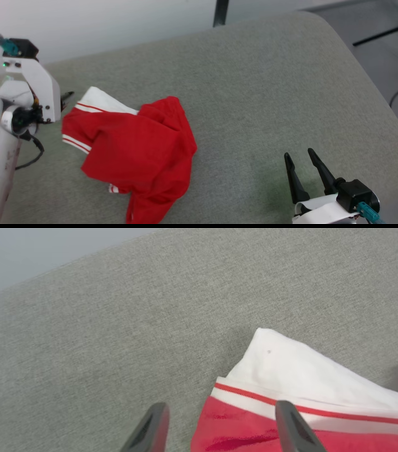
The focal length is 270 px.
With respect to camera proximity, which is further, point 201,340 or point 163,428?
point 201,340

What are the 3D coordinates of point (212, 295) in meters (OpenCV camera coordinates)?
(0.011, -0.037, 0.233)

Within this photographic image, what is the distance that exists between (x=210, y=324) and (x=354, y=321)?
118 millimetres

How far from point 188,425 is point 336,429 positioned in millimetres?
103

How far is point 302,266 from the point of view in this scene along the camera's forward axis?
0.24 m

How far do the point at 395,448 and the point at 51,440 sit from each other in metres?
0.23

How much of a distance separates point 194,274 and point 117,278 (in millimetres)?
67

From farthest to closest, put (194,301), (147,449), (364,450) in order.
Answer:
(194,301) → (364,450) → (147,449)

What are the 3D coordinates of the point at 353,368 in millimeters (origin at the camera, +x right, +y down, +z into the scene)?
(120, 21, 199)

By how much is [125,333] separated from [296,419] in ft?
0.56

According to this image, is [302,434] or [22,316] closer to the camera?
[302,434]

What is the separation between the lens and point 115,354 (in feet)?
0.72

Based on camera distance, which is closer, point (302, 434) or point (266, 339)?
point (302, 434)

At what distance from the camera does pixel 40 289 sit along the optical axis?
0.826ft

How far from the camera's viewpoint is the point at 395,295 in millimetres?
218

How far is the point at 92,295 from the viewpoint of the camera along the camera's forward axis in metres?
0.24

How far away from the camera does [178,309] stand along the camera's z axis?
0.23 meters

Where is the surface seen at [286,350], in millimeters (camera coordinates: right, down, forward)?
(60, 7, 182)

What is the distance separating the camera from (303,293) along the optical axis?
0.741 feet

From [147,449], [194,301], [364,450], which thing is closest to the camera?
[147,449]

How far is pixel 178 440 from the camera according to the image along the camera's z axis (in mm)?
192

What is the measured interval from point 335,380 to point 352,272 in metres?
0.11

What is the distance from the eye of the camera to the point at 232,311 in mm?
226
